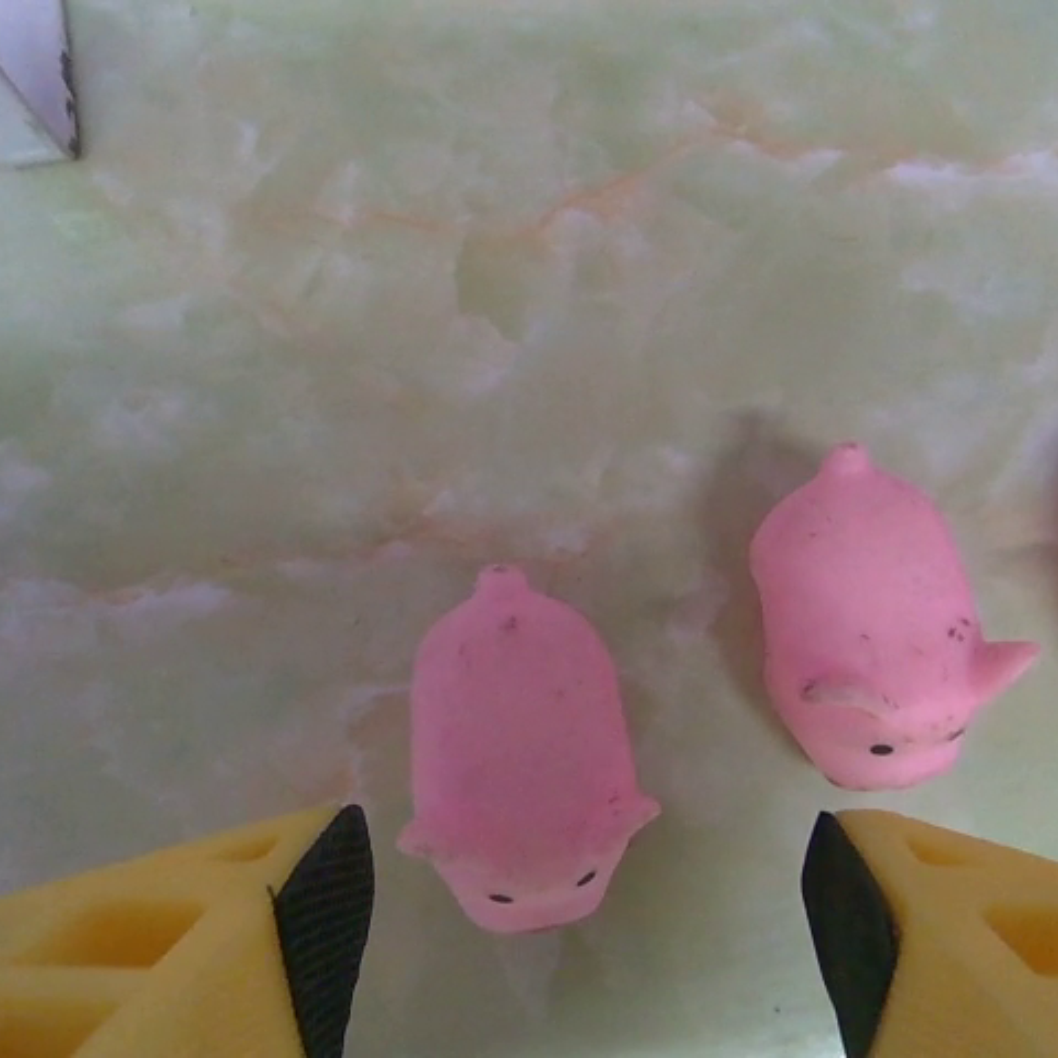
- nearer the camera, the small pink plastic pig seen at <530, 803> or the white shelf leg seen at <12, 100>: The small pink plastic pig
